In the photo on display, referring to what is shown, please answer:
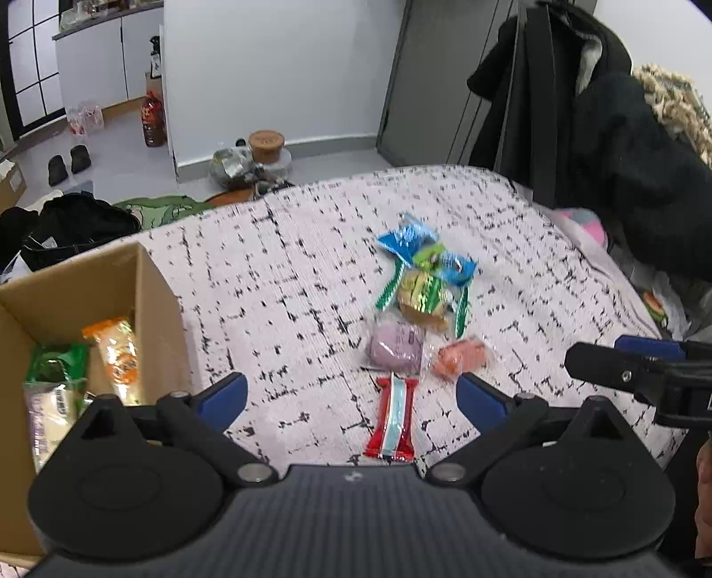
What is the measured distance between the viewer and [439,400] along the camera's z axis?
0.253 meters

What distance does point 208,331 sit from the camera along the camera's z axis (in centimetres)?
27.2

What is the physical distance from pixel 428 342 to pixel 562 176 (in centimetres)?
33.3

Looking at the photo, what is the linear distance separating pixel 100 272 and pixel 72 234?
0.779m

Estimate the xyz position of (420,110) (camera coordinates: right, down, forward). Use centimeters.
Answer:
(27.7, -75.5, 116.5)

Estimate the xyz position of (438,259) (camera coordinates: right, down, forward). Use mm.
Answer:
(86, -37, 321)

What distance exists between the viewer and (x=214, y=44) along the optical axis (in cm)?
82.2

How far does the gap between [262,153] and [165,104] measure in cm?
43.6

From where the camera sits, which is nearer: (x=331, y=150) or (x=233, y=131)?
(x=233, y=131)

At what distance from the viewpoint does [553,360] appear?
283 mm

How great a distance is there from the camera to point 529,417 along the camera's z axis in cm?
7.7

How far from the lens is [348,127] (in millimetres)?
1359

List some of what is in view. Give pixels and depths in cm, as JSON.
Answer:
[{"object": "purple cake", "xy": [396, 349], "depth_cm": 25.9}, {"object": "green-edged pastry", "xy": [421, 298], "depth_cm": 28.8}, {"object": "orange packet", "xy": [461, 358], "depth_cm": 24.9}, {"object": "cardboard box", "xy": [147, 285], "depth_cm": 18.1}, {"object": "jar", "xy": [265, 145], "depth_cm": 108.9}, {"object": "red stick", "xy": [394, 416], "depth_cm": 22.6}]

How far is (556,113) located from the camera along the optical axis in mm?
338

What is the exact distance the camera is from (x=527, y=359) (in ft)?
0.932

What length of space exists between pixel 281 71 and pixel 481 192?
1019 mm

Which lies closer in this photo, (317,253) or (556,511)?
(556,511)

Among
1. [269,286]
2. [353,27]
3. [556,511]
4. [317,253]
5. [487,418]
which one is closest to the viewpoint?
[556,511]
